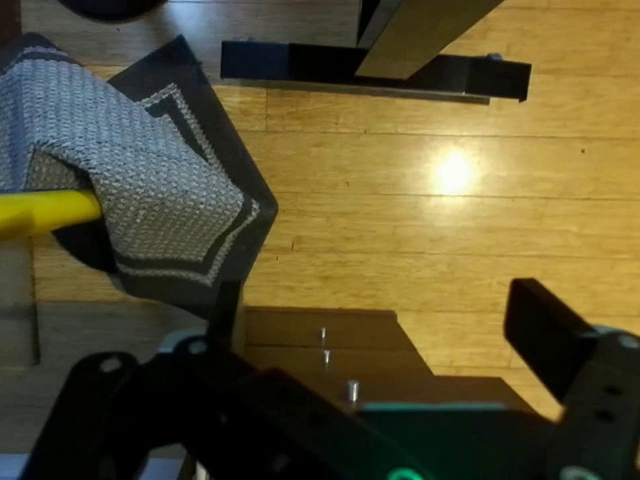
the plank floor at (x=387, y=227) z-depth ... 117 centimeters
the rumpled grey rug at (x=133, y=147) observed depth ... 96 centimeters
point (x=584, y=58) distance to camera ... 114 centimeters
